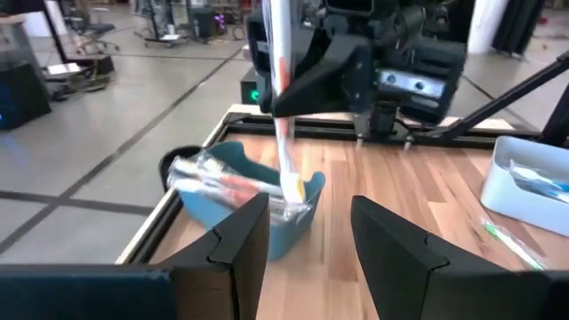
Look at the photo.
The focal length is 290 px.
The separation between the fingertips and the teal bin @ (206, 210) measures 31.1 cm.
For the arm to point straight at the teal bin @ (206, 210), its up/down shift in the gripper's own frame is 14.1 cm down.
